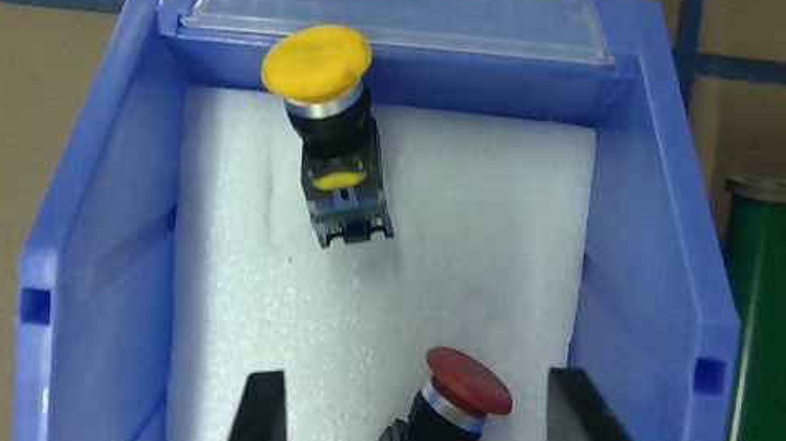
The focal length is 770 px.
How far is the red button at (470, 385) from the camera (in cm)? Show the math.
Actual size ≈ 3.8 cm
Endpoints: (426, 354), (507, 412)
Size in pixels = √((507 − 426)² + (412 − 354)²) = 100 px
Depth = focal length × actual size / size in pixels = 770 × 3.8 / 100 = 29.3 cm
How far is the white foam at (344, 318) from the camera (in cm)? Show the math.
Actual size ≈ 17.1 cm
Endpoints: (175, 301), (567, 342)
Size in pixels = √((567 − 175)² + (342 − 301)²) = 394 px
Depth = focal length × actual size / size in pixels = 770 × 17.1 / 394 = 33.4 cm
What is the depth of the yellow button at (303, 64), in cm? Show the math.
Actual size ≈ 3.5 cm
Endpoints: (262, 64), (368, 64)
Size in pixels = 368 − 262 = 106 px
Depth = focal length × actual size / size in pixels = 770 × 3.5 / 106 = 25.4 cm
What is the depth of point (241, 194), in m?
0.331
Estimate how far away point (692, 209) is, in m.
0.234
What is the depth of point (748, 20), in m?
0.335
